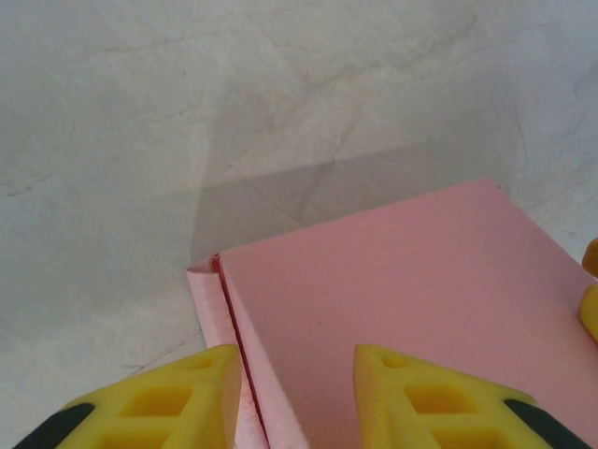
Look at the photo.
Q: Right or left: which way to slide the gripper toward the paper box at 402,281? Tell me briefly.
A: The lateral correction needed for the paper box at 402,281 is to the right.
